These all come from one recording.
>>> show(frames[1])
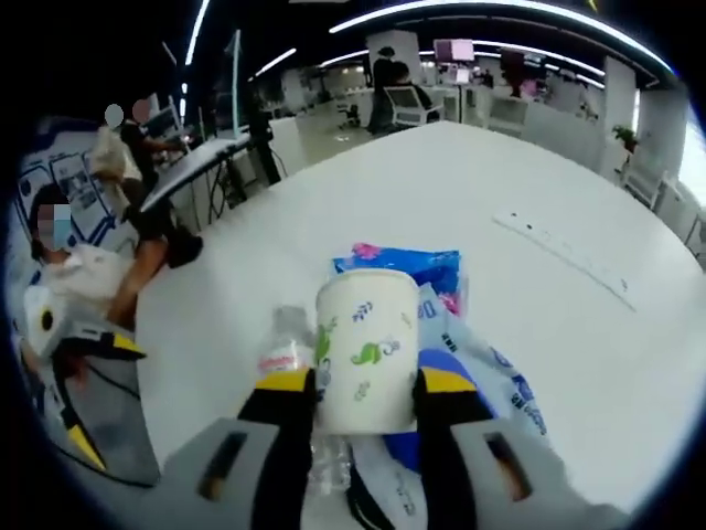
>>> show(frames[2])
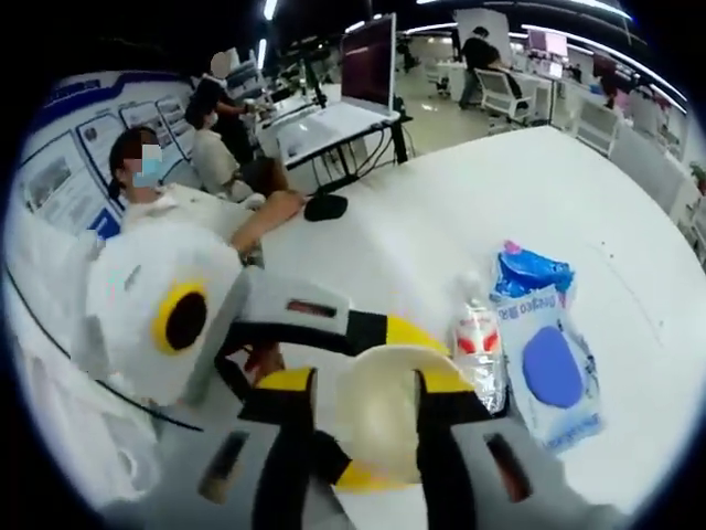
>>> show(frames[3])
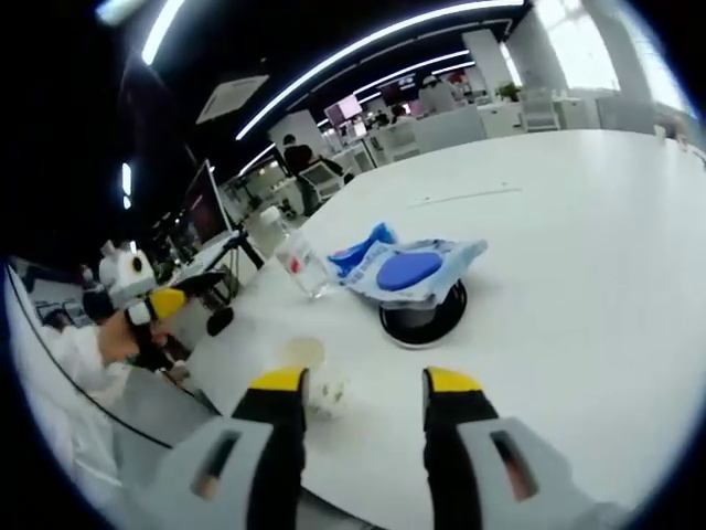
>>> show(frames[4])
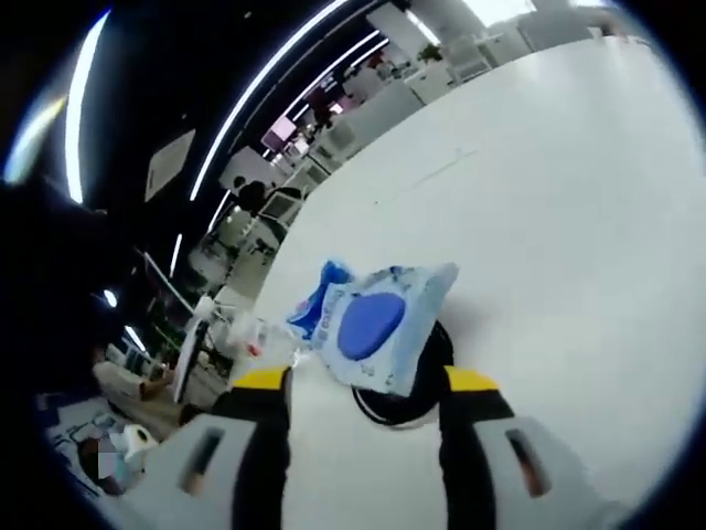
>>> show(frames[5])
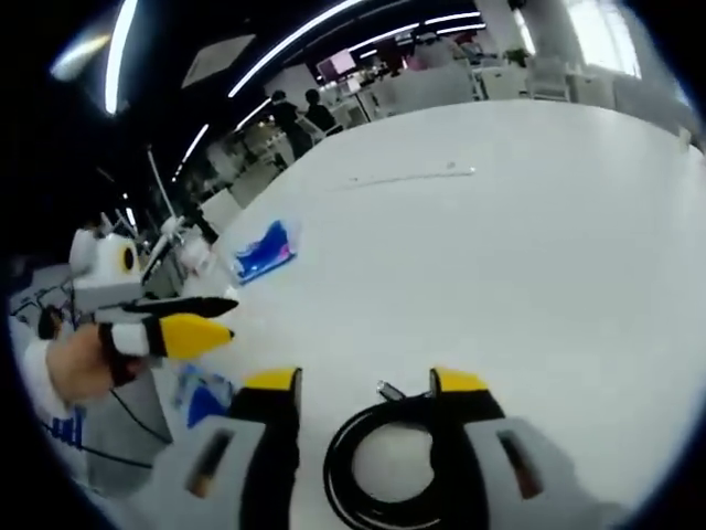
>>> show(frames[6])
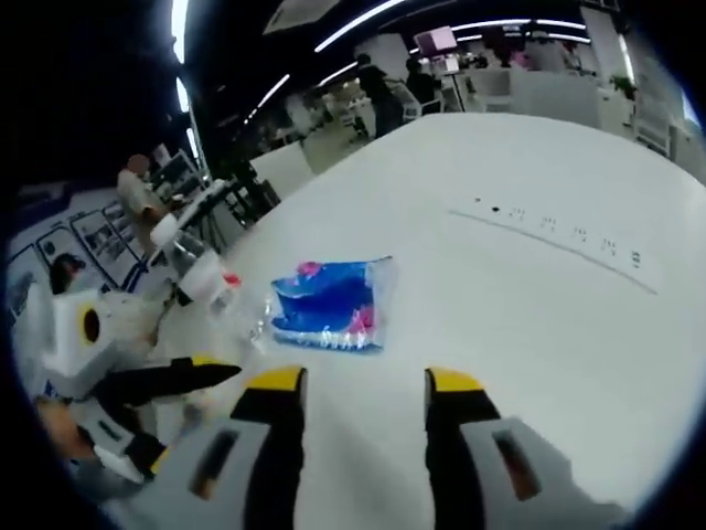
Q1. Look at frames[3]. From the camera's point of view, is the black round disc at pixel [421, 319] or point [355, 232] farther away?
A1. point [355, 232]

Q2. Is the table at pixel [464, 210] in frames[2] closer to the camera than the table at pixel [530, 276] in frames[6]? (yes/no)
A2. no

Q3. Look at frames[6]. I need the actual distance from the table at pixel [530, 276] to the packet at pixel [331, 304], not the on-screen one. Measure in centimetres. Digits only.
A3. 20.9

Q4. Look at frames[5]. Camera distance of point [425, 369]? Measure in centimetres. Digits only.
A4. 16.2

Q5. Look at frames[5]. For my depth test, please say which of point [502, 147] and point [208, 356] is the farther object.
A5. point [502, 147]

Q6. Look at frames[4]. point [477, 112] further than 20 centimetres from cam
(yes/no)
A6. yes

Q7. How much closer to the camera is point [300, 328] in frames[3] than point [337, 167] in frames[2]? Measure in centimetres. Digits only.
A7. 162.3

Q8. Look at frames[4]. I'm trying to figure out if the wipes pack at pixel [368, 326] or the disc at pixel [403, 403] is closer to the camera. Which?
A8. disc

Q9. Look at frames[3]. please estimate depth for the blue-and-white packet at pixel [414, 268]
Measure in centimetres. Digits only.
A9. 29.3

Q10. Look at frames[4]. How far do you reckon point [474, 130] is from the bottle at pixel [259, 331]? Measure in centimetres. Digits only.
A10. 53.0

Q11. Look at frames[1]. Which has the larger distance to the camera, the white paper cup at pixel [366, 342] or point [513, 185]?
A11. point [513, 185]

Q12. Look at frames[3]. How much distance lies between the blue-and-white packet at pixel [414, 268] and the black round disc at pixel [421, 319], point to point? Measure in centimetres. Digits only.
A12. 6.7

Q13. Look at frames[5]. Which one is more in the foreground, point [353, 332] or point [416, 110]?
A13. point [353, 332]

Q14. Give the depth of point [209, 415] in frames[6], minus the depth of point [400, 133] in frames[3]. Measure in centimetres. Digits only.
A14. -195.1

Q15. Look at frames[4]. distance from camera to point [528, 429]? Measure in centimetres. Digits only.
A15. 4.8

